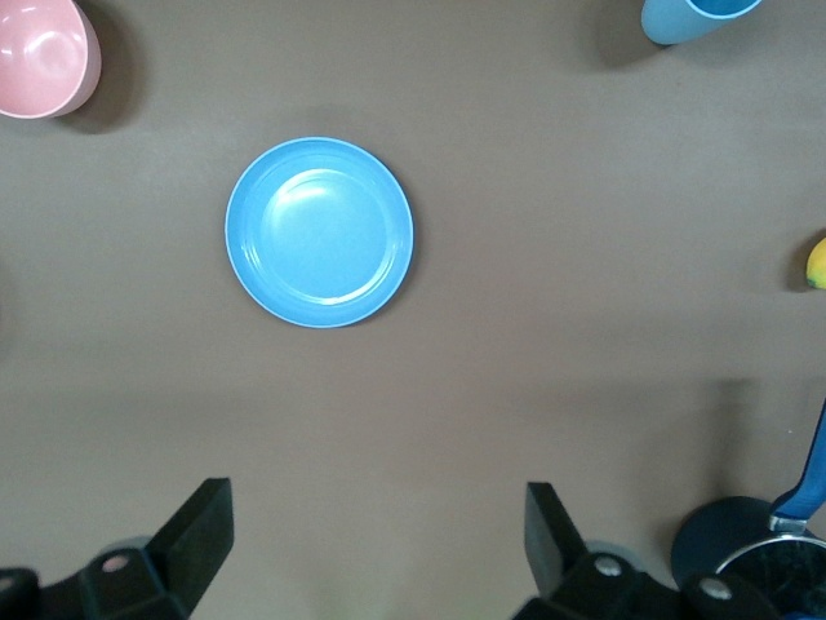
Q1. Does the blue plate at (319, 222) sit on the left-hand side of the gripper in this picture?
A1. yes

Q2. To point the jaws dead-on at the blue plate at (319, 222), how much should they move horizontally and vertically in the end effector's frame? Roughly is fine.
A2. 4 in left and 4 in up

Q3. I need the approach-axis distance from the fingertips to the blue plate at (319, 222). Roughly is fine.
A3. around 16 in

